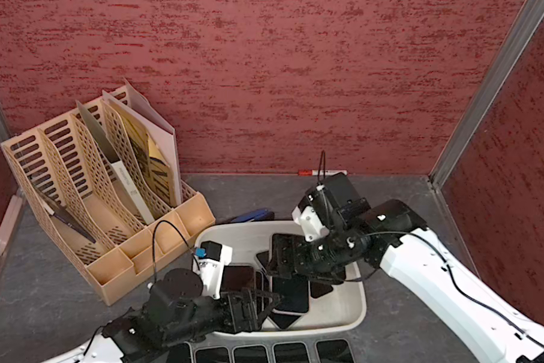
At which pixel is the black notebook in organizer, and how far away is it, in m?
(61, 212), 1.125 m
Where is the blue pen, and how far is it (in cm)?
(262, 213), 112.6 cm
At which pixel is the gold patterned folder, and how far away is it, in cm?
(158, 155), 92.8 cm
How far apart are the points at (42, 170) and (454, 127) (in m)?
1.046
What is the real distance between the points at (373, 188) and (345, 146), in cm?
14.3
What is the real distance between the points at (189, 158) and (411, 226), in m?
0.778
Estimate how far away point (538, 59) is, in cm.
90.1
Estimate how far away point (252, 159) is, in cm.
123.3
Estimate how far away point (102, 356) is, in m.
0.552
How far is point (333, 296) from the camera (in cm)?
98.8
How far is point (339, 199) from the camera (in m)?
0.614
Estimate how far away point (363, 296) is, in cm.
90.8
